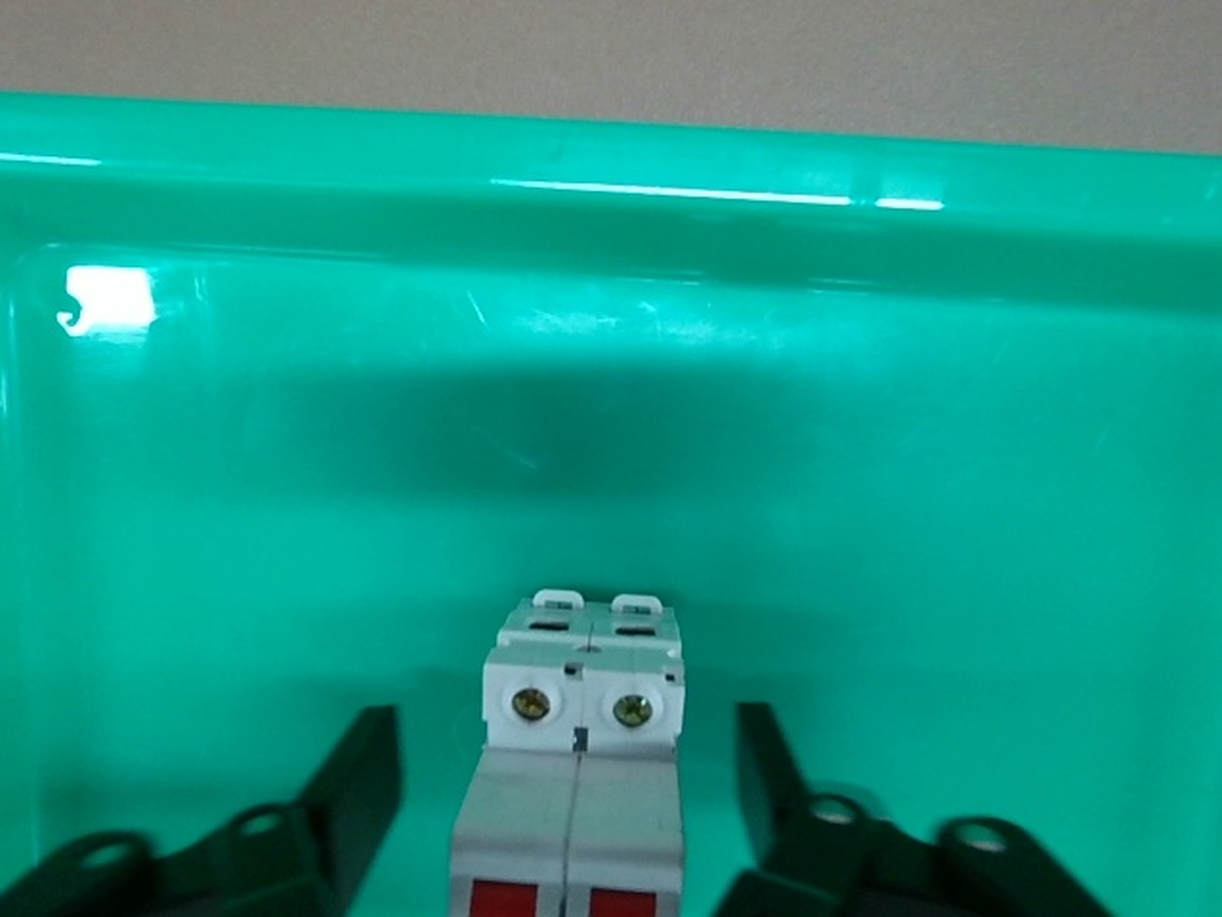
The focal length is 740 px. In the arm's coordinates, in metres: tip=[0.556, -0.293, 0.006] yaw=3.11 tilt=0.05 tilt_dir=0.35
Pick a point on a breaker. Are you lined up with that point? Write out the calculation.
Breaker: pixel (579, 765)
Going straight down, the gripper lands at: (567, 730)
Gap right in the image ≈ 0.006 m
Gap up in the image ≈ 0.009 m, ignoring height (the point only appears below the landing spot because of the viewpoint)
Image right, in the arm's axes = (cos(yaw), sin(yaw)) = (cos(3.11), sin(3.11)) = (-1.000, 0.032)
Image up, in the arm's axes = (-sin(yaw), cos(yaw)) = (-0.032, -1.000)
Move = gap right × image right + gap up × image up = 0.006 × (-1.000, 0.032) + 0.009 × (-0.032, -1.000) = (-0.006, -0.009) m
Goal = tip + move = (0.556, -0.293) + (-0.006, -0.009) = (0.550, -0.302) m
Length of the move = √((-0.006)² + (-0.009)²) = 0.011 m
Lined up (within 0.02 m)? 0.011 < 0.02, so yes
